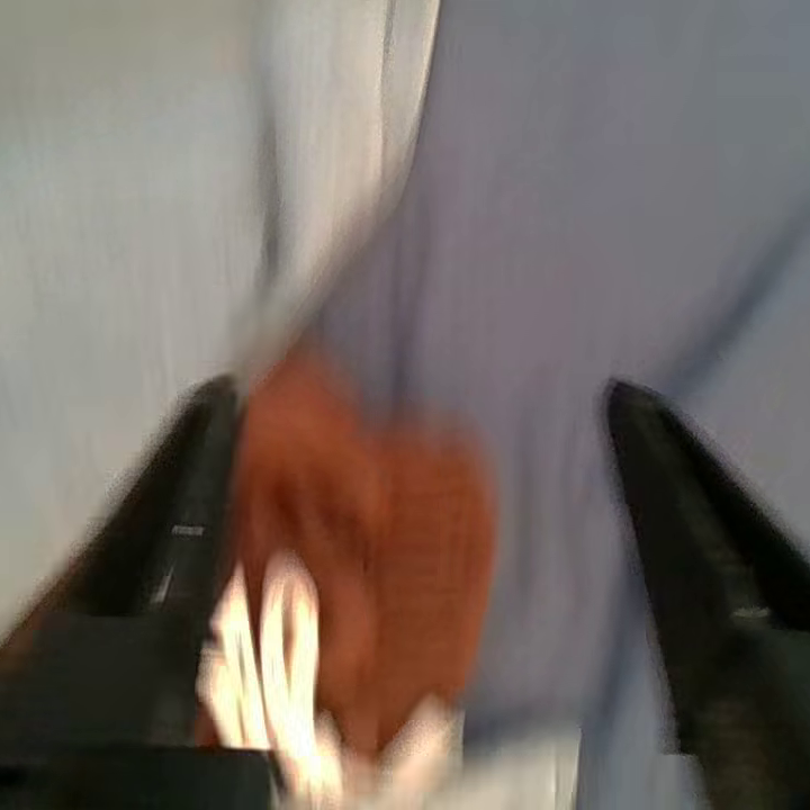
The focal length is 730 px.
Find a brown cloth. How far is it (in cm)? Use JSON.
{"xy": [359, 496], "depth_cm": 19.3}
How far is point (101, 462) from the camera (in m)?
0.189
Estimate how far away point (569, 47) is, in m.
0.235
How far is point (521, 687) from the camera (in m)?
0.236
